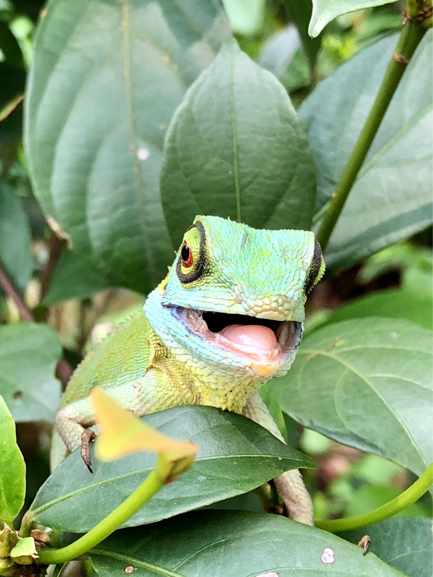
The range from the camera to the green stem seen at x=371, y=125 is 0.164 meters.
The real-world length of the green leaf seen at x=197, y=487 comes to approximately 0.049 meters.
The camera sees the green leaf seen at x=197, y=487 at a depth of 0.135 meters.
